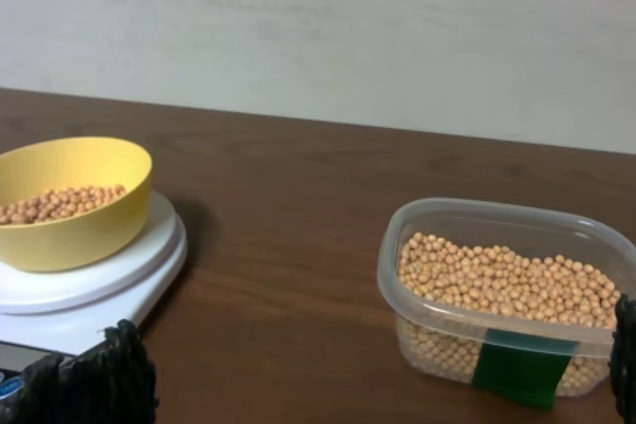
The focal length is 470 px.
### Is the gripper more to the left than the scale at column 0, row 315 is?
no

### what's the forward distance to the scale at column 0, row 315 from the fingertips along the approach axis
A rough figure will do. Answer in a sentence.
That'd be 6 in.

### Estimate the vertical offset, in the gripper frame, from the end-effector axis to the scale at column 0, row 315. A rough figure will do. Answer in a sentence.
It's 4 in down.

